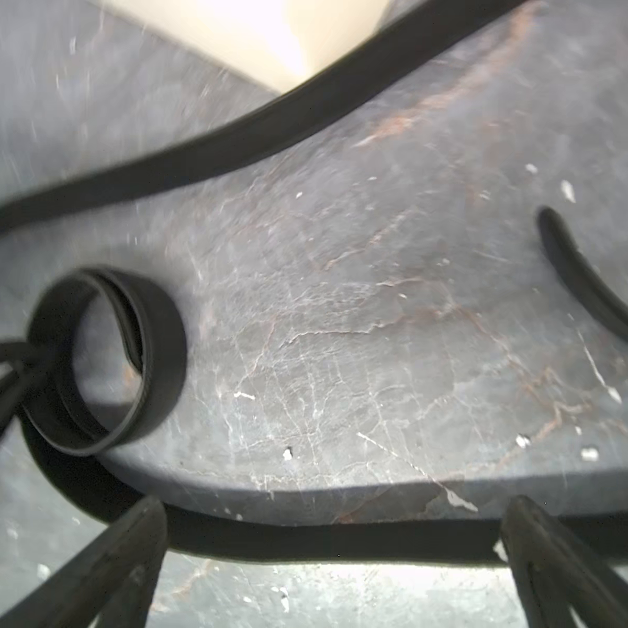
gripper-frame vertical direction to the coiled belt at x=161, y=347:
Down
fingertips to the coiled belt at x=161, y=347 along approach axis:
11 centimetres
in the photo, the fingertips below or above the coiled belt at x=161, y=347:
Below
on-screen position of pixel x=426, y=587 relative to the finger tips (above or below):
Below
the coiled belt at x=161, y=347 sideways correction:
Left by 11 centimetres
